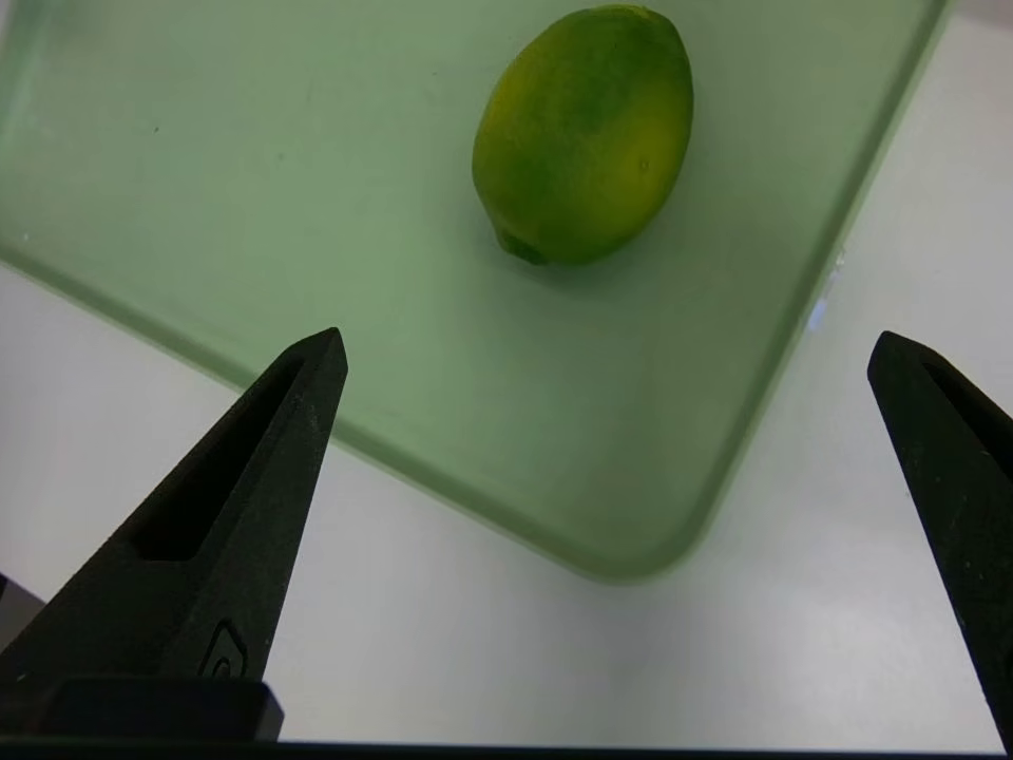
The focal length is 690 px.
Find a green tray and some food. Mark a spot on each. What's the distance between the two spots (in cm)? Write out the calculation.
Green tray: at (214, 175), depth: about 29.7 cm
Food: at (585, 128), depth: about 19.3 cm
Offset in the image plane: about 15.7 cm
Depth offset = 29.7 - 19.3 = 10.4 cm
Straight-line distance = sqrt(offset in the image plane^2 + depth offset^2) = sqrt(15.7^2 + 10.4^2) = 18.8 cm
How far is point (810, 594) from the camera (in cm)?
23.7
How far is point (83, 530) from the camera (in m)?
0.318
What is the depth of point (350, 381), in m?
0.280
